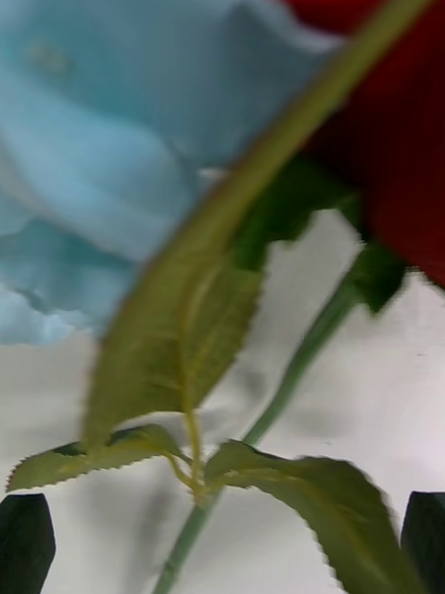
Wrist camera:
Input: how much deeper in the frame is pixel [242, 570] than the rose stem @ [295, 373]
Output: 2.5 centimetres
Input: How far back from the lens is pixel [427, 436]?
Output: 11.7 centimetres
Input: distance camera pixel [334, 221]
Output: 9.4 centimetres
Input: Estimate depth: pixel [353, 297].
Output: 10.1 centimetres
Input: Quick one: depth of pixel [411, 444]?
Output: 11.8 centimetres
